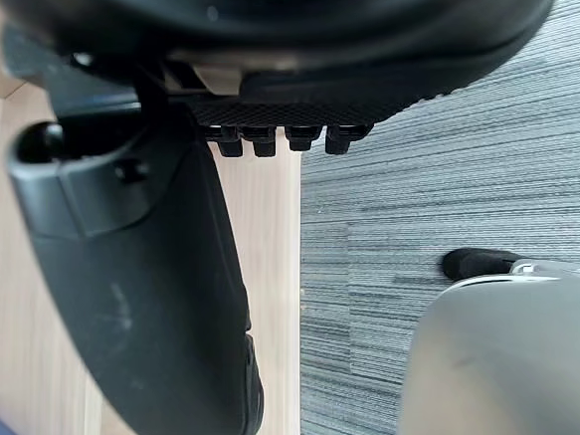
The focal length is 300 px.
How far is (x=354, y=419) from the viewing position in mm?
595

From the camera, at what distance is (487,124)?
0.53 m

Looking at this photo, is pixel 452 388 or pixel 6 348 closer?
pixel 452 388

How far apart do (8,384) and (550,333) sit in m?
0.51

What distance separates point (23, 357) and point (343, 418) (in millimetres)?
550

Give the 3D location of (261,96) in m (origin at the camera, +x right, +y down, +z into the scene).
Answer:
(-0.006, -0.025, 0.063)

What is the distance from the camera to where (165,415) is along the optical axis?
0.06 metres

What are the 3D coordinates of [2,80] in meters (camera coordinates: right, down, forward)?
(-0.411, -0.196, 0.422)

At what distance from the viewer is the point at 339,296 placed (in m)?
0.64

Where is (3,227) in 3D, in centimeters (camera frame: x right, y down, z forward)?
(-36.9, 1.3, 38.4)

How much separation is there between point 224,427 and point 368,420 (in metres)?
0.64

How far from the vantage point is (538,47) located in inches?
19.70

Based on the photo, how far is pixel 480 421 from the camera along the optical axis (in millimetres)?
132

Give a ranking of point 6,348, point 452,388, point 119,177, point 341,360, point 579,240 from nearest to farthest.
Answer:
point 119,177
point 452,388
point 6,348
point 579,240
point 341,360

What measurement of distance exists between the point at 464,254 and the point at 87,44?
1.907ft

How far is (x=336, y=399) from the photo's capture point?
61.7 cm

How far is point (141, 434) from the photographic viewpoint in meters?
0.07

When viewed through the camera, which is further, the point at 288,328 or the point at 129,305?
the point at 288,328

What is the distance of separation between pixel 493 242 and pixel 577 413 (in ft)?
1.49

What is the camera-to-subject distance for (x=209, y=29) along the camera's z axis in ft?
0.14

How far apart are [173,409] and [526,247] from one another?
586mm

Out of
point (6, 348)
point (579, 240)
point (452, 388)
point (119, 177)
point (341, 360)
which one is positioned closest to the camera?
point (119, 177)

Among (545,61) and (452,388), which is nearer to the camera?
(452,388)
